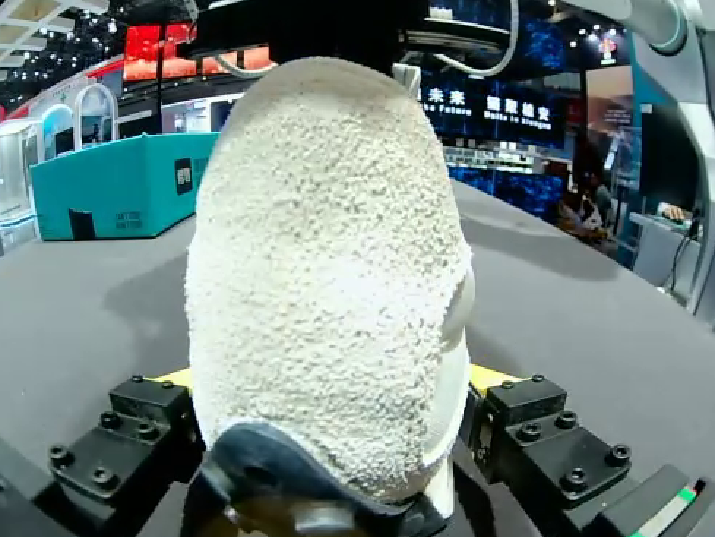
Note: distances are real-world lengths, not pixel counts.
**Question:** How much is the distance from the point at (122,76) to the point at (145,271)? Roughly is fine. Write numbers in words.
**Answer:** five hundred seventy-three centimetres

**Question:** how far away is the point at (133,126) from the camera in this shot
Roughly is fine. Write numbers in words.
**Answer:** three hundred sixty-eight centimetres

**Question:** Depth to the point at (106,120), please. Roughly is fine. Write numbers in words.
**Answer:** three hundred forty-seven centimetres

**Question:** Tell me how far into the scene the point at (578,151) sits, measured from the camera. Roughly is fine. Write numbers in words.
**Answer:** two hundred forty-seven centimetres

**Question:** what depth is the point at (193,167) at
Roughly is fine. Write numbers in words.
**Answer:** forty-six centimetres

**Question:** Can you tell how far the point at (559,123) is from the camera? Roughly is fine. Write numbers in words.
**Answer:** two hundred thirty-three centimetres

